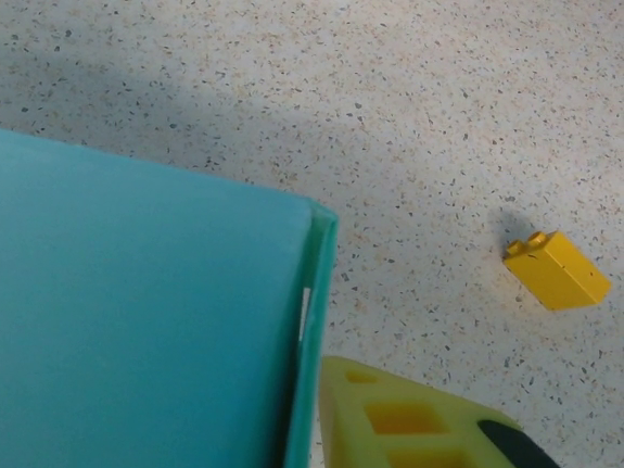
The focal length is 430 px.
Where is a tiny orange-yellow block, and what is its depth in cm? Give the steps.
Position in the image: (550, 266)
Edge pixels: (533, 294), (577, 250)
Span in the image = √((577 - 533)² + (294 - 250)²) = 62 px
True span ≈ 3.4 cm
Depth = focal length × true span / span in the image = 430 × 3.4 / 62 = 23.6 cm
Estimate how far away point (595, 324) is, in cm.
24.2
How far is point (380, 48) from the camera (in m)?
0.28
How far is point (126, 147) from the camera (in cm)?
22.0
